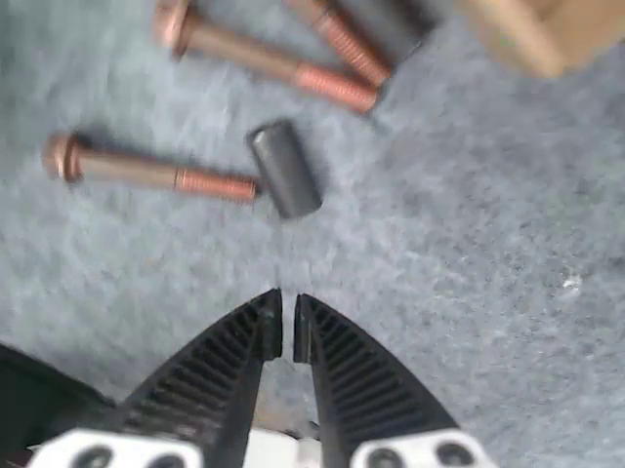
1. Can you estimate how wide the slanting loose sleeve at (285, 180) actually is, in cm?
roughly 1.9 cm
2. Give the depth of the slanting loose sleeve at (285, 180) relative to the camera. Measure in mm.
roughly 163 mm
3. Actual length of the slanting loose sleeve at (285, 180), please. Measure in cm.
roughly 3.7 cm
